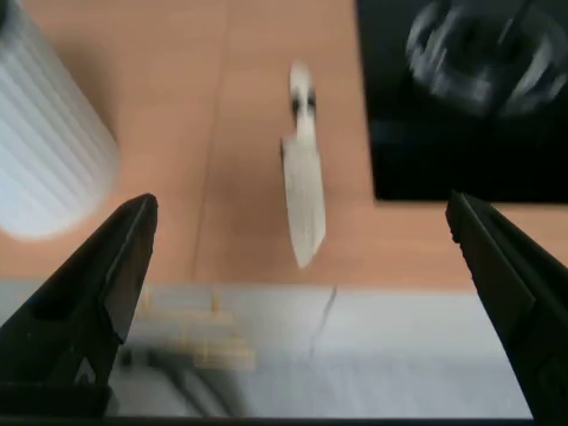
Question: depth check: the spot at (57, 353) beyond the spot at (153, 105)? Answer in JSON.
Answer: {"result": false}

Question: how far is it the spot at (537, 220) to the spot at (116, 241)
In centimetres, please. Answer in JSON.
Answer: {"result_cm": 45}

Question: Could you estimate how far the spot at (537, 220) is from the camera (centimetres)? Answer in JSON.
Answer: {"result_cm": 42}

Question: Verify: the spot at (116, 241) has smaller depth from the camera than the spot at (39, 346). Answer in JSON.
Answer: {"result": false}

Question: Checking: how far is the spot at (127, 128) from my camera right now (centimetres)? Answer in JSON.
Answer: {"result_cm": 47}

